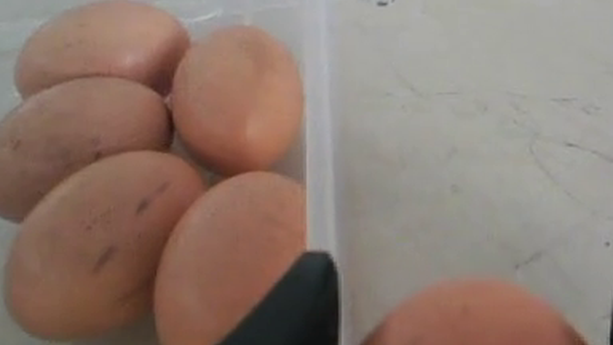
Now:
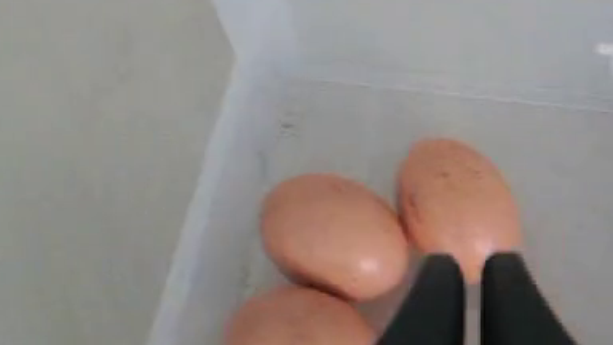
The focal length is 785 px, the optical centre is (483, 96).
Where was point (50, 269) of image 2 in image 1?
out of view
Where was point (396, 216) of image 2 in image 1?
out of view
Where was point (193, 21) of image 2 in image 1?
out of view
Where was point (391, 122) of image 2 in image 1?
out of view
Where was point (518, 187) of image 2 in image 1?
out of view
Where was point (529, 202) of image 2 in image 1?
out of view
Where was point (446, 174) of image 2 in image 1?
out of view
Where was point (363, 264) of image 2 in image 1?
out of view
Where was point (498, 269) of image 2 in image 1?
on the gripper
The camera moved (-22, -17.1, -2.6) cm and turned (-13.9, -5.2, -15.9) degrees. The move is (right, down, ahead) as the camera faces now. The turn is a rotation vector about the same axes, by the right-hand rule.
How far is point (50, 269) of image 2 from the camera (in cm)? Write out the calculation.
In image 1: out of view, so can't triangulate
Depth ~ 31.7 cm
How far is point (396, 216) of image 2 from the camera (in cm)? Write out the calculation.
In image 1: out of view, so can't triangulate
Depth ~ 29.5 cm
